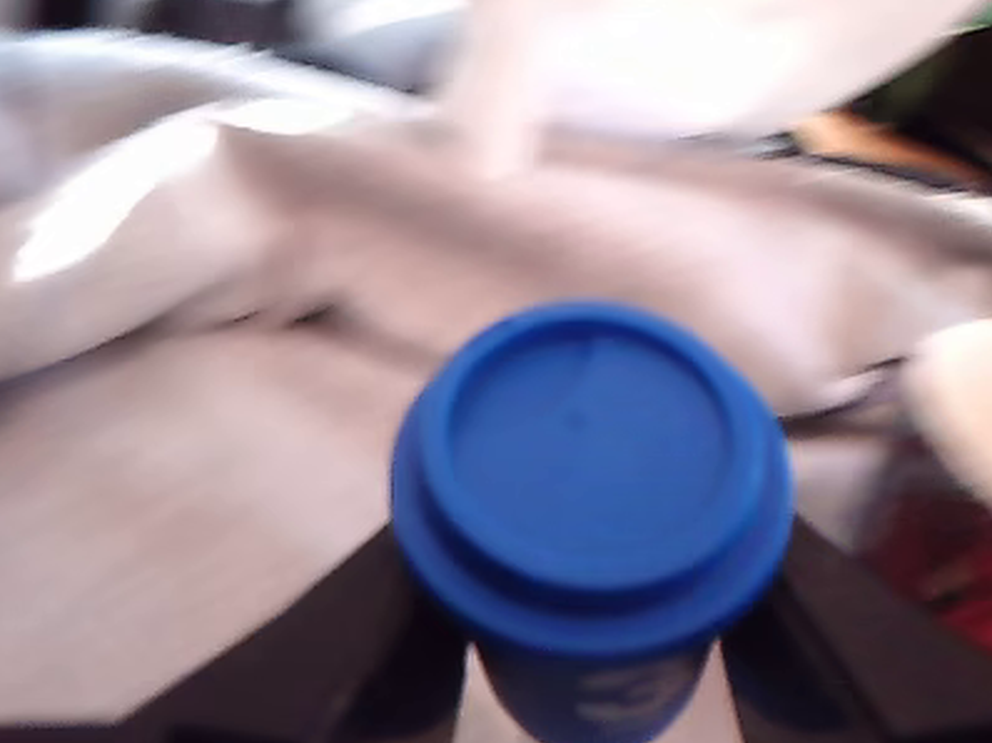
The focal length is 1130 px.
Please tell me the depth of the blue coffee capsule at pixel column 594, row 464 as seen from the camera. roughly 9.5 centimeters
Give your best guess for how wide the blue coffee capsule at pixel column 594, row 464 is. roughly 3.2 centimeters
